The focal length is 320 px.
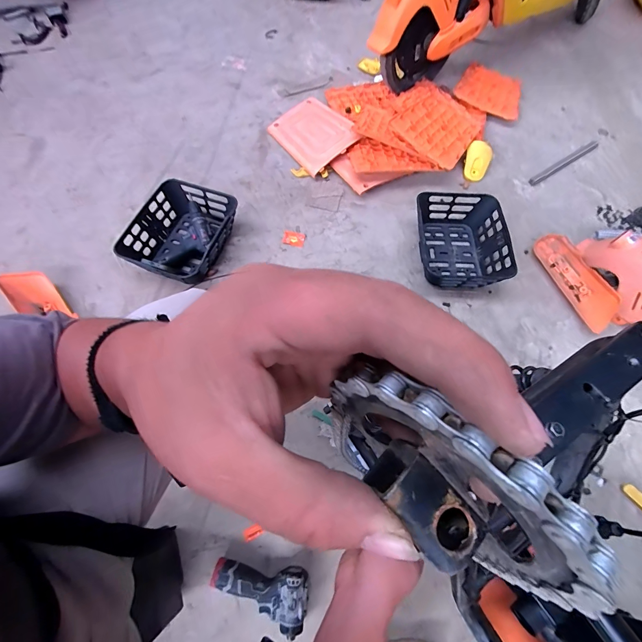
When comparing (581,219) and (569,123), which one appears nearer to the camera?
(581,219)

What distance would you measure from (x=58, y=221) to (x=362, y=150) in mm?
1059

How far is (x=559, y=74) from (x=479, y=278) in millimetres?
1282

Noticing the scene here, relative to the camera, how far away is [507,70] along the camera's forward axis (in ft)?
4.891

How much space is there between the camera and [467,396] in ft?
0.220

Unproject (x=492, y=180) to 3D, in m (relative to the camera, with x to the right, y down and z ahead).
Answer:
(0.634, -0.517, 1.188)

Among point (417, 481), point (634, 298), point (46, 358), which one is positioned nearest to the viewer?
point (417, 481)

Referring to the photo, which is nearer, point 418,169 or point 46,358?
point 46,358

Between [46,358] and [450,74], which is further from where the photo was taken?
[450,74]

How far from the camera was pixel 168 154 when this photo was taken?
1310 mm

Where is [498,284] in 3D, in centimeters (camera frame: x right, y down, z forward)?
(56.0, -11.5, 101.6)

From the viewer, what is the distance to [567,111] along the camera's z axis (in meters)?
1.352

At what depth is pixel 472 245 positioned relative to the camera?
105.8 centimetres

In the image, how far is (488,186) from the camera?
118.3 cm

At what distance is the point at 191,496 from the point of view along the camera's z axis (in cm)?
75.3

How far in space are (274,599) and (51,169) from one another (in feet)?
5.048

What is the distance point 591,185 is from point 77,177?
188.6 cm

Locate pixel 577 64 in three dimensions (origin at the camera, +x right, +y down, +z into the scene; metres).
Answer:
(1.195, -1.191, 1.498)

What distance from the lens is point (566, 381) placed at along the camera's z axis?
0.873 ft

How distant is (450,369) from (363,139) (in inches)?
52.26

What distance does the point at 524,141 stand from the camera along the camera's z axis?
1.267m

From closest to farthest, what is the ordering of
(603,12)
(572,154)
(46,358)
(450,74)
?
(46,358)
(572,154)
(450,74)
(603,12)
